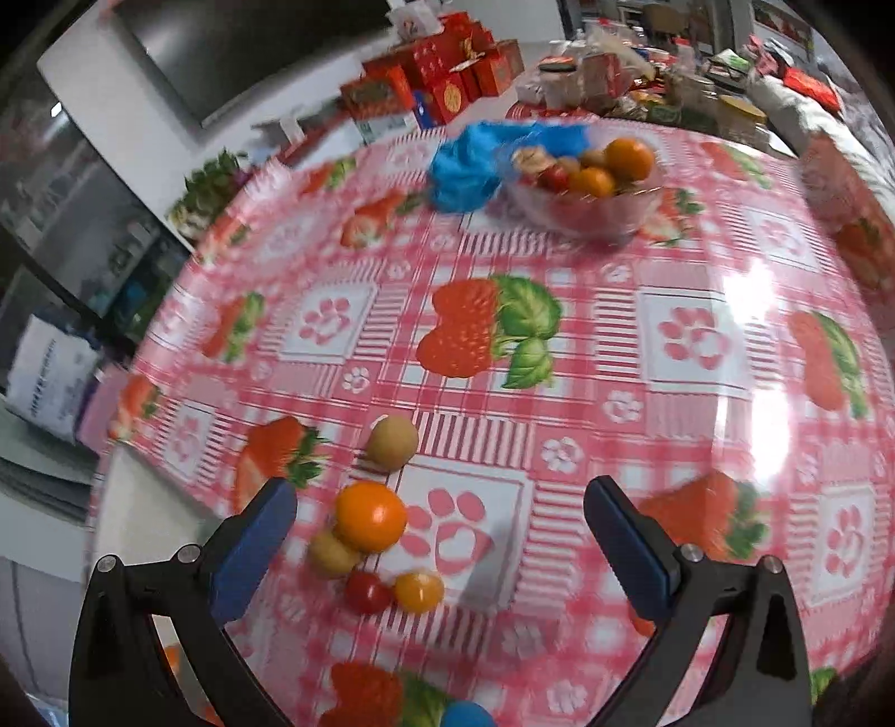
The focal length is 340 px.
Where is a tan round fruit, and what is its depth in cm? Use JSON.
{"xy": [392, 443], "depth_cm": 16.7}
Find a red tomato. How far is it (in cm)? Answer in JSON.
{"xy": [368, 596], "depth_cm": 13.6}
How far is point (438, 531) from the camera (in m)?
0.16
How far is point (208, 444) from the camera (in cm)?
24.0
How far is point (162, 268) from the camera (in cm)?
103.4
